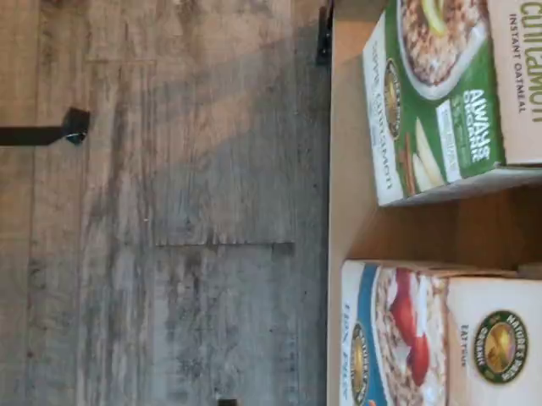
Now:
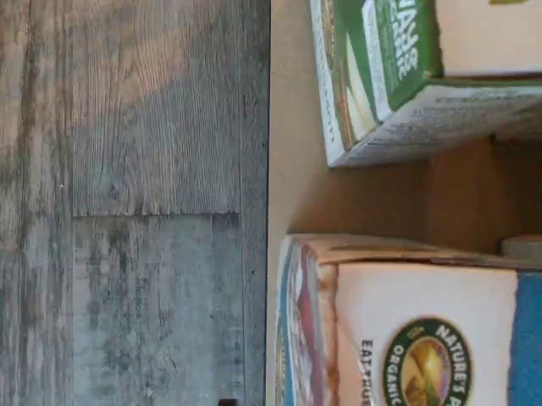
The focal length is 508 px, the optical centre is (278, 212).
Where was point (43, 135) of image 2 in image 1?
[131, 177]
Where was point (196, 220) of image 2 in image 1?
[258, 249]
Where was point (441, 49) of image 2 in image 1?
[505, 148]
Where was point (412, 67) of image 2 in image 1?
[485, 157]
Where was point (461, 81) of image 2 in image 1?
[516, 167]
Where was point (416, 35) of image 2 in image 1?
[488, 139]
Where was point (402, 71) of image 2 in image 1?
[476, 157]
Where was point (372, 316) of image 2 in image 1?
[465, 310]
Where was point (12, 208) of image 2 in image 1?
[102, 238]
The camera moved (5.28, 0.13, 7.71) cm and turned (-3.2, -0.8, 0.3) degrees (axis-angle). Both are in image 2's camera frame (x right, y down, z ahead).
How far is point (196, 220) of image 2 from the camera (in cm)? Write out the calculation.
In image 1: (258, 249)
Lens distortion: small
Without the rotation = (258, 249) rotated by (3.2, 0.8, -0.3) degrees = (265, 221)
Shift in x = 265 - 196 = 69 px
Pixels from centre = 265 - 278 = -13 px
Depth = (focal length * move right - pixels from centre * move ahead) / shift = (508 * 5.28 - (-13) * 7.71) / 69 = (2682.24 - (-100.23)) / 69 = 2782.47 / 69 = 40.3 cm
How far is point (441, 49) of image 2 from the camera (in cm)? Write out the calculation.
In image 1: (505, 148)
Lens distortion: small
Without the rotation = (505, 148) rotated by (3.2, 0.8, -0.3) degrees = (515, 117)
Shift in x = 515 - 441 = 74 px
Pixels from centre = 515 - 278 = 237 px
Depth = (focal length * move right - pixels from centre * move ahead) / shift = (508 * 5.28 - 237 * 7.71) / 74 = (2682.24 - 1827.27) / 74 = 854.97 / 74 = 11.6 cm
